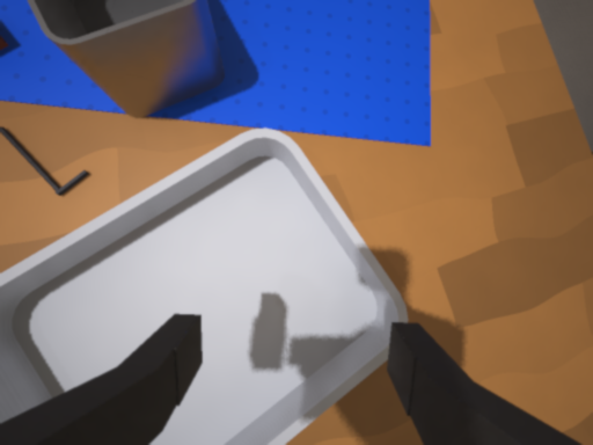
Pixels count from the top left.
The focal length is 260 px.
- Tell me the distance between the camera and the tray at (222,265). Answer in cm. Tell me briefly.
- That's 17.8 cm.
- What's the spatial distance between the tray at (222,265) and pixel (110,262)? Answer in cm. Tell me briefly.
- I'd say 7.3 cm.
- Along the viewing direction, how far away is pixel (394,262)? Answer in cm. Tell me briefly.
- About 19.5 cm from the camera.
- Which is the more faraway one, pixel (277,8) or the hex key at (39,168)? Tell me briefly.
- Pixel (277,8) lies farther out.
